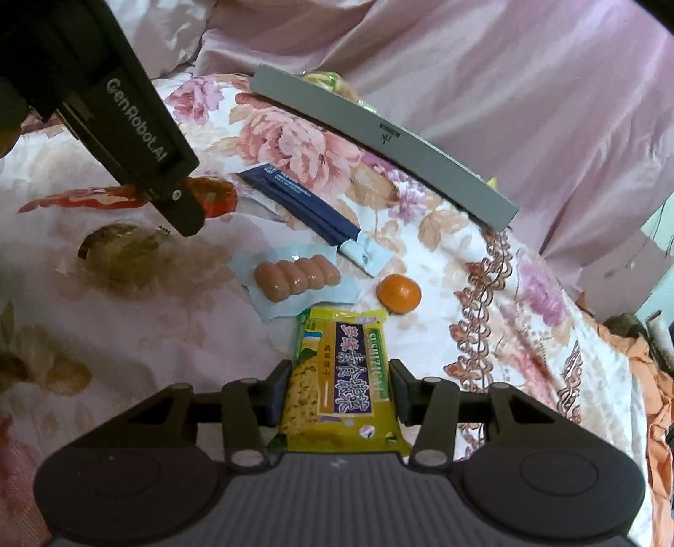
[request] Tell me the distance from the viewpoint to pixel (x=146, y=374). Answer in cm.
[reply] 12.8
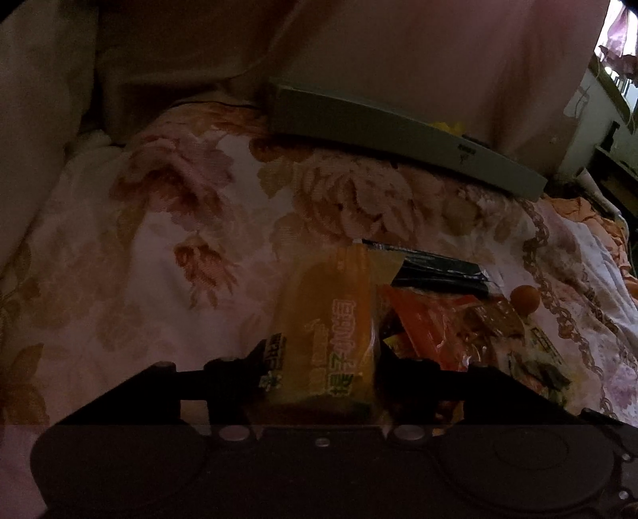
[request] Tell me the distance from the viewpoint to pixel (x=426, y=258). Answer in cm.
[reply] 24.8
